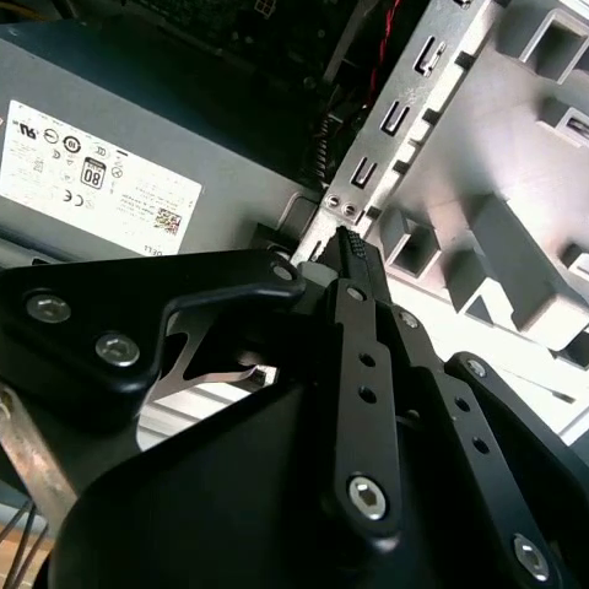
### Find the depth of the white sticker located at (64,172).
0.197 m

### What's the overall length of the white sticker located at (64,172)?
0.077 m

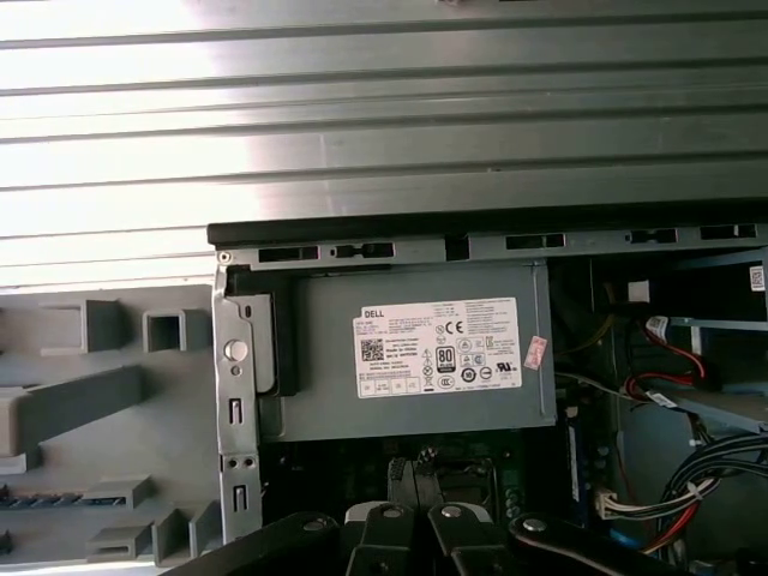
### Find the depth of the white sticker located at (433,347).
0.223 m

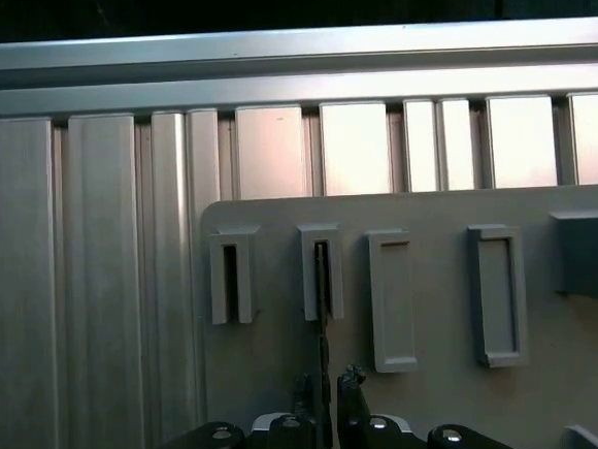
### Find the depth of the narrow grey slotted block located at (495,244).
0.175 m

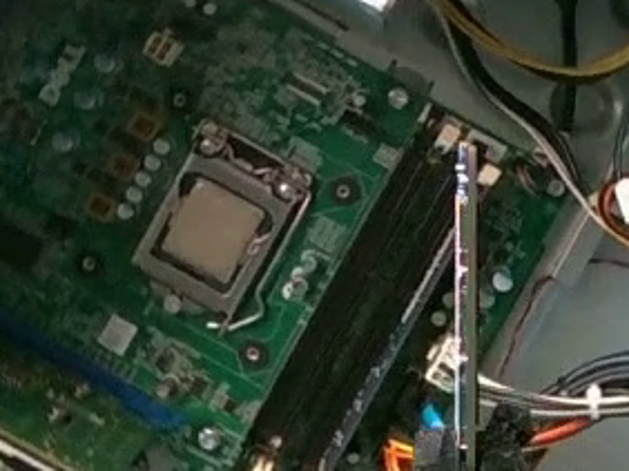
### Find the depth of the green motherboard.
0.352 m

